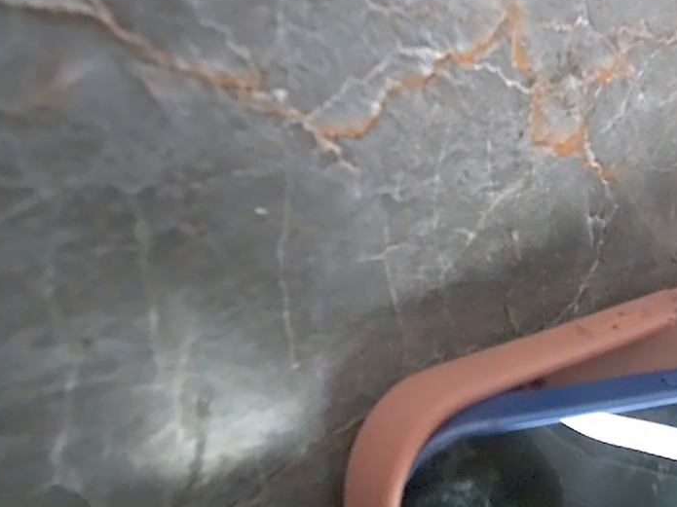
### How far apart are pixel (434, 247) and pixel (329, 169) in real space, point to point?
2 cm

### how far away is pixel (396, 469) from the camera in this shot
9 cm

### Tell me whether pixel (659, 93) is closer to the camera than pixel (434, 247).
No

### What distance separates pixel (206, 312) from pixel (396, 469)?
3 cm

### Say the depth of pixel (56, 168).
7 cm

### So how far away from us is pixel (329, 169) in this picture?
9 cm

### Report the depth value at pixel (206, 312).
8 cm

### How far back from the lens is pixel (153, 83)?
7 cm

